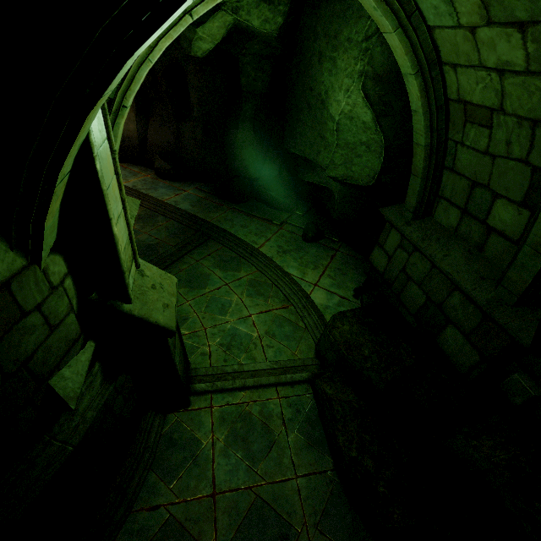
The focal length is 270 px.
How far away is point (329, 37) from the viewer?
5129 mm

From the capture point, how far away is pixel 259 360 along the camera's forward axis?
18.0 feet

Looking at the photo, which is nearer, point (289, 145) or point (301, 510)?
point (301, 510)

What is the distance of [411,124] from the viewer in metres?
5.21

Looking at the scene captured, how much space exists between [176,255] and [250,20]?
5438 millimetres

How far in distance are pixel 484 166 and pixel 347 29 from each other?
10.8 feet

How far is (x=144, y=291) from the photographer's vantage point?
3262 millimetres

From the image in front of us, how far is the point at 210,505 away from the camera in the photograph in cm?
368

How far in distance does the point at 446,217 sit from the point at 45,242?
6.40 meters

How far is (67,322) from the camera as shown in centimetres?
250

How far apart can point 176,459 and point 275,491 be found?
60.3 inches

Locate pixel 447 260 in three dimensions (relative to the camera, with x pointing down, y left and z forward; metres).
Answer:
(-0.19, -3.39, 5.18)

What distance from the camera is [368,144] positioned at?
18.9 ft

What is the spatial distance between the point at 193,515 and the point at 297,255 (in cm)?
612

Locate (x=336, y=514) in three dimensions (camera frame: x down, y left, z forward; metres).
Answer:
(3.42, -0.93, 3.79)

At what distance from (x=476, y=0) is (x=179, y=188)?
9.59 meters

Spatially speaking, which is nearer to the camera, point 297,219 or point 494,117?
point 494,117

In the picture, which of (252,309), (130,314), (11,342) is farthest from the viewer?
(252,309)

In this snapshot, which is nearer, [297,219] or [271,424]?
[271,424]

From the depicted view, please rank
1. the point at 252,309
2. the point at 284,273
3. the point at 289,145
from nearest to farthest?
the point at 252,309 → the point at 284,273 → the point at 289,145

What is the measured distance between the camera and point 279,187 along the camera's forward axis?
1070 centimetres

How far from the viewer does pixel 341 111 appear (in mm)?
5348

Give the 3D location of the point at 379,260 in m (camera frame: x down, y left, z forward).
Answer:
(-0.26, -2.94, 7.26)
